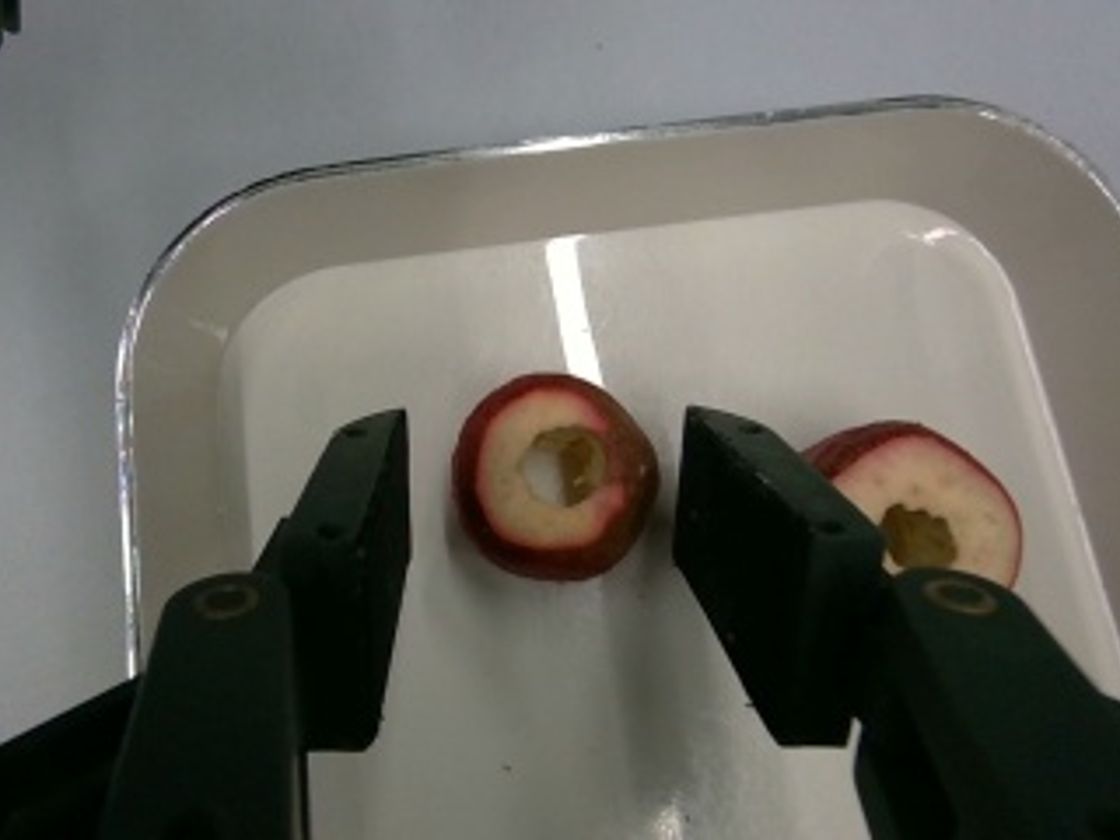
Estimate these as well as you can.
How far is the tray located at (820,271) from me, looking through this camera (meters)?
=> 0.128
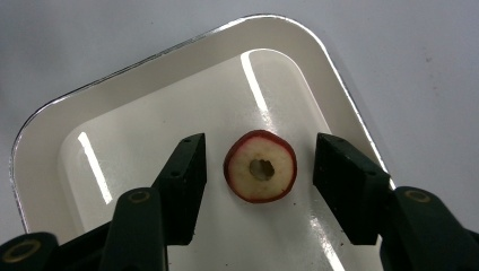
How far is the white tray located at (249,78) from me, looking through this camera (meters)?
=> 0.124
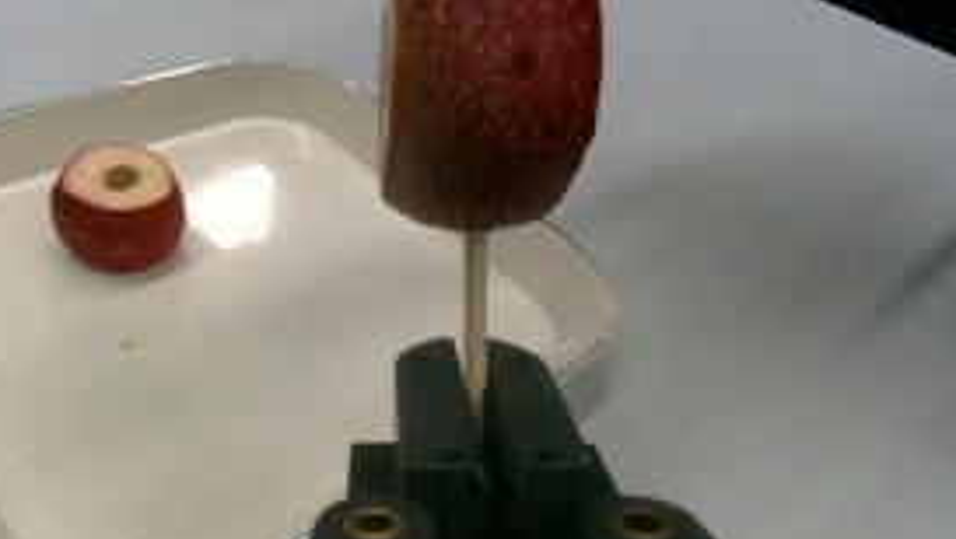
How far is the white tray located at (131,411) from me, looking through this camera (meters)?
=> 0.161
